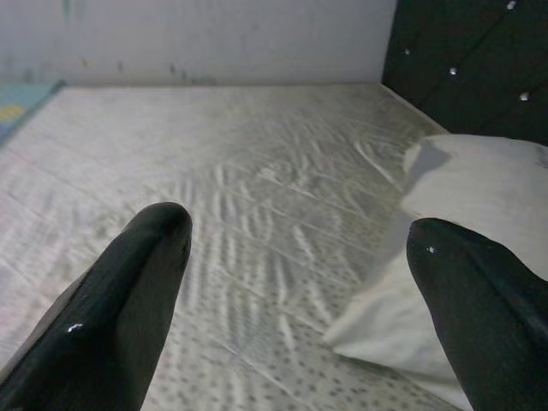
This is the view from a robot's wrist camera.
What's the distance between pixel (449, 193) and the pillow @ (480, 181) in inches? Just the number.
2.2
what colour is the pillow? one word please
white
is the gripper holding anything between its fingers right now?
no, there's nothing held between the fingers.
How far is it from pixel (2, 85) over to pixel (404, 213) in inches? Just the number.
53.6
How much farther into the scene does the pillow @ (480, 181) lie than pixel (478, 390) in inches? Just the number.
18.2
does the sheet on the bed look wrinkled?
yes, it has lots of creases
